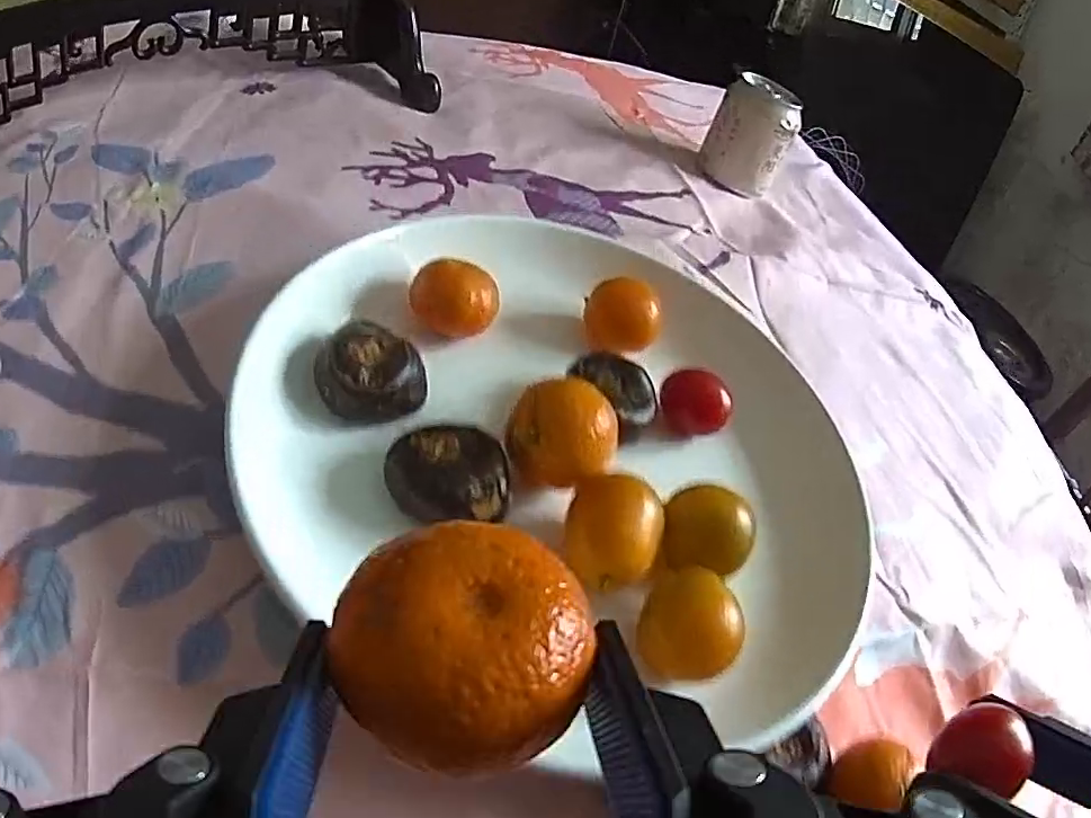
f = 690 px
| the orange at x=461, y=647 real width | 0.04m |
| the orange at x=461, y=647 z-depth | 0.10m |
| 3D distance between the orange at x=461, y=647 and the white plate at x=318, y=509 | 0.14m |
